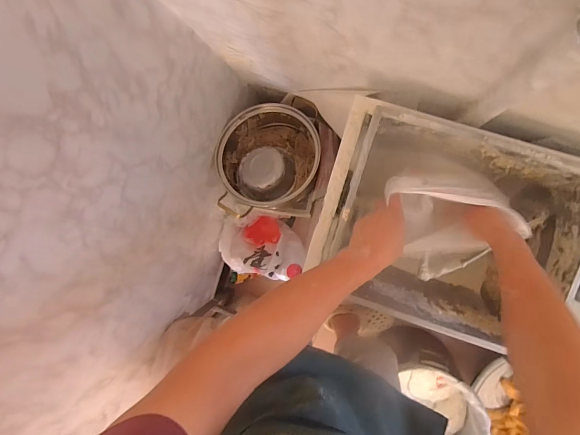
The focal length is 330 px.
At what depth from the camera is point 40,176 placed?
0.464 metres

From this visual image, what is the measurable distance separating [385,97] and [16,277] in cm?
66.7

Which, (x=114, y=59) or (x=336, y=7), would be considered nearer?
(x=336, y=7)

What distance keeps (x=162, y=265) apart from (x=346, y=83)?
636mm

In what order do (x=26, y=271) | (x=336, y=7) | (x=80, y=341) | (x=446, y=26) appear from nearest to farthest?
(x=446, y=26) → (x=336, y=7) → (x=26, y=271) → (x=80, y=341)

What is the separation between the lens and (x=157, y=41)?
59.1 centimetres

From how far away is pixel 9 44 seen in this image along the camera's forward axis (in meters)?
0.385

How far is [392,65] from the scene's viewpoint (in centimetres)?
49.1

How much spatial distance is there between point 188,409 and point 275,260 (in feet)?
2.700

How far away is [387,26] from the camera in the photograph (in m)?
0.380

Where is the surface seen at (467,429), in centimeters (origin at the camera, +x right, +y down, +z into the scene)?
(57.2, 67.8, 100.6)

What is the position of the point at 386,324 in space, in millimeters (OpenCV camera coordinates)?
(376, 412, 1234)

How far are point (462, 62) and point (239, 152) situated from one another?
687 millimetres

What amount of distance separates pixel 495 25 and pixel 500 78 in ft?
0.362

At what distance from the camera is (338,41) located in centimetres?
47.4

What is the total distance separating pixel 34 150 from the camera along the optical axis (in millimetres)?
447

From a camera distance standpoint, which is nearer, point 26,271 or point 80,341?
point 26,271

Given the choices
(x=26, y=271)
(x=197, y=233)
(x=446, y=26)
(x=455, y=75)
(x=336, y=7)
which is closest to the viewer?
(x=446, y=26)

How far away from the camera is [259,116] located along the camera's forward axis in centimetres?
95.6

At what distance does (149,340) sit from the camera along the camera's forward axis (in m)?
0.941

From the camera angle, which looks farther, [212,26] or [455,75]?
[212,26]

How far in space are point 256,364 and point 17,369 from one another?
0.441 m

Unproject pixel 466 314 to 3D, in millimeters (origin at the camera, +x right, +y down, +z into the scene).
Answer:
(360, 197, 638)
